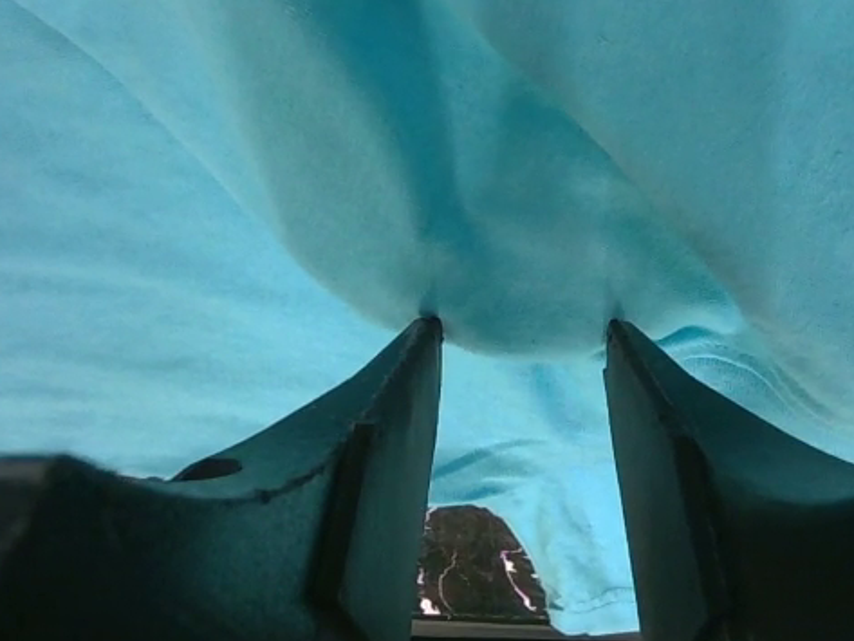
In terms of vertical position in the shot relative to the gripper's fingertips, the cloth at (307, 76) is further up.
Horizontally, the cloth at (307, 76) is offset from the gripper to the left.
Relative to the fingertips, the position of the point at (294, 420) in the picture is lower.
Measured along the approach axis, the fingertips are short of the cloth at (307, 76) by 2.4 centimetres.
